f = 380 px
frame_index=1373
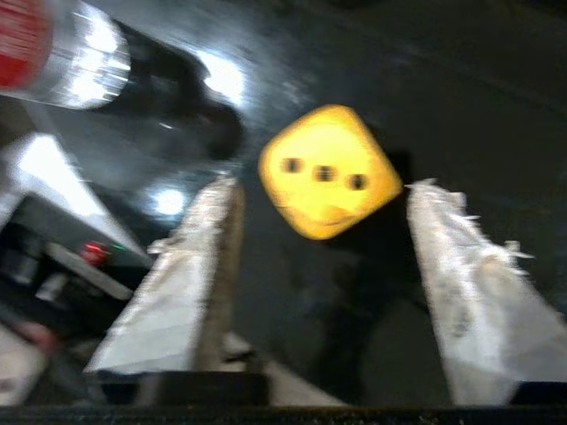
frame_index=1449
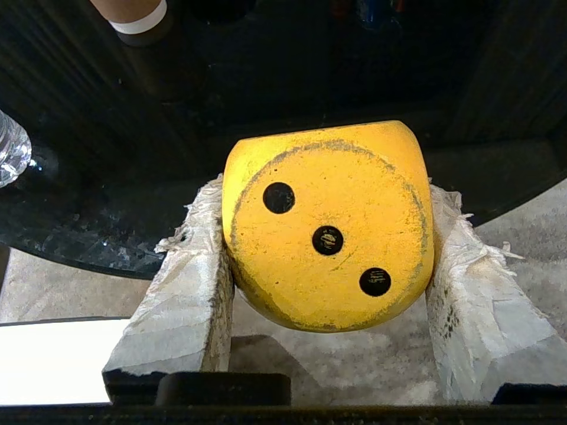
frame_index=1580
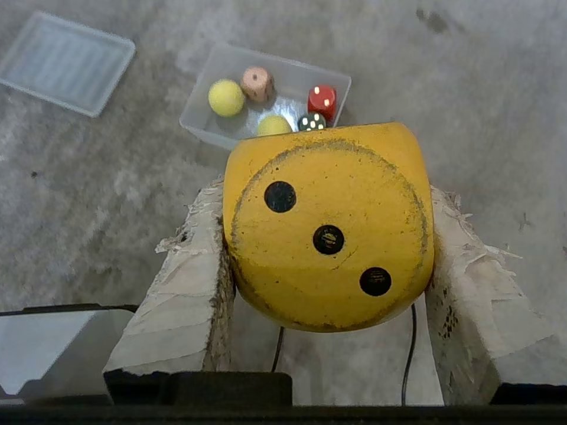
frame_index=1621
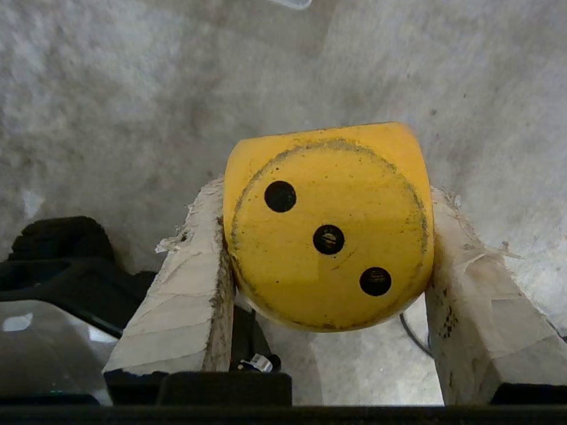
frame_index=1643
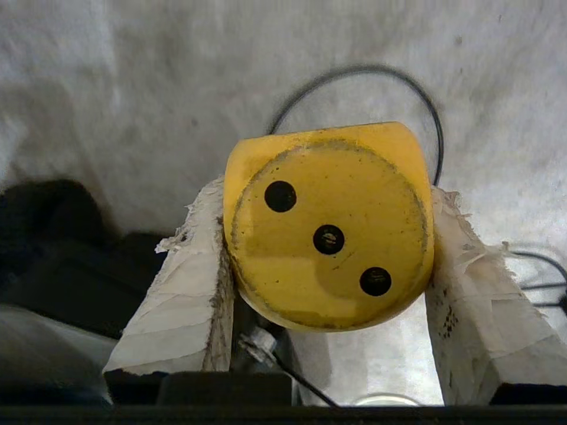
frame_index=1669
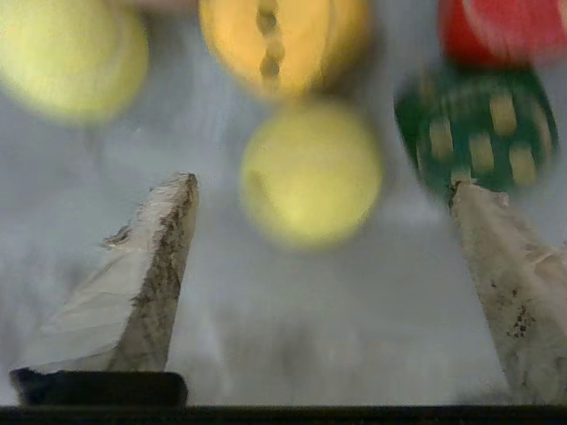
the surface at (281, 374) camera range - 316 mm.
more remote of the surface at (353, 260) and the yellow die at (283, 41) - The surface at (353, 260).
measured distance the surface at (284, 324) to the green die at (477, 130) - 199 mm.
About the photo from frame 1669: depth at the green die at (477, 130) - 142 mm.
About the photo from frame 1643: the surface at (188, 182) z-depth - 477 mm.
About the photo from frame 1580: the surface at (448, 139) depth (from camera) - 676 mm.
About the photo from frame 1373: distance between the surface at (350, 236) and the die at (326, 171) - 62 mm.
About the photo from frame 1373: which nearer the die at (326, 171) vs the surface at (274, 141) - The die at (326, 171).
